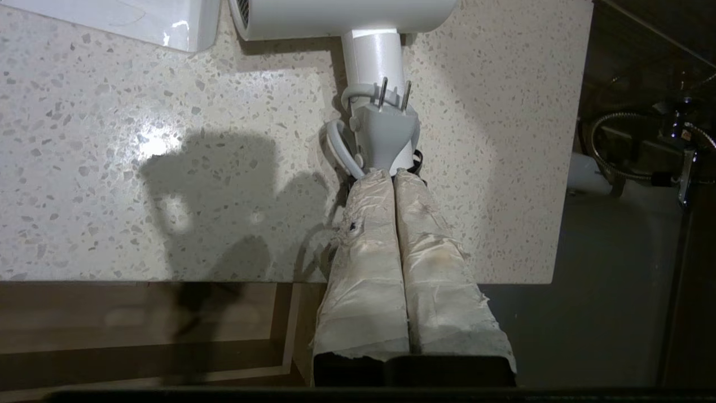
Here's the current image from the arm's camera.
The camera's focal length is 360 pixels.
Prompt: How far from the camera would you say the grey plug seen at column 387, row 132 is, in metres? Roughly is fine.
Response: Approx. 0.19 m.

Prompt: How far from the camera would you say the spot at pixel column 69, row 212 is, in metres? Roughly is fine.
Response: Approx. 0.18 m.

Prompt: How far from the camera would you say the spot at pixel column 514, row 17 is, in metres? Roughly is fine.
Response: Approx. 0.30 m.

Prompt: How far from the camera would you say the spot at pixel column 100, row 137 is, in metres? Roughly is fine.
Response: Approx. 0.18 m.

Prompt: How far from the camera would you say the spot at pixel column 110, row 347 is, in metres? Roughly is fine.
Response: Approx. 0.68 m.

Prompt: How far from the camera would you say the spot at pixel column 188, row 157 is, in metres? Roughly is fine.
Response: Approx. 0.20 m.

